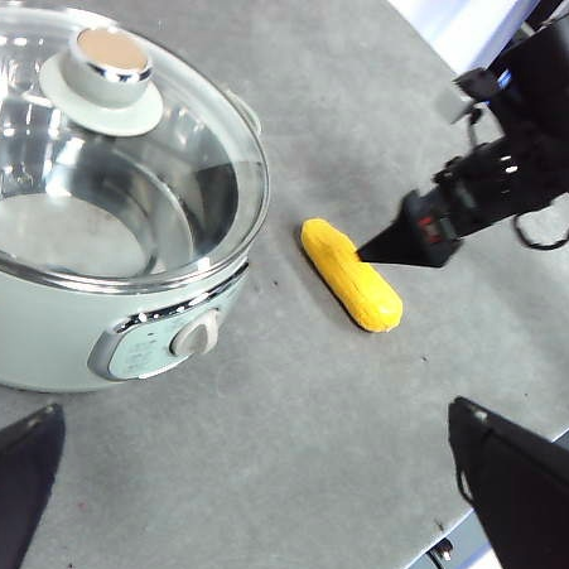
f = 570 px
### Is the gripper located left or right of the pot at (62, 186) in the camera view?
Right

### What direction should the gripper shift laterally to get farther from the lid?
Right

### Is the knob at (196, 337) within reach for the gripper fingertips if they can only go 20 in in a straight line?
Yes

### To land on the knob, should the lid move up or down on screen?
Down

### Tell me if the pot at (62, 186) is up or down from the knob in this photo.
Up

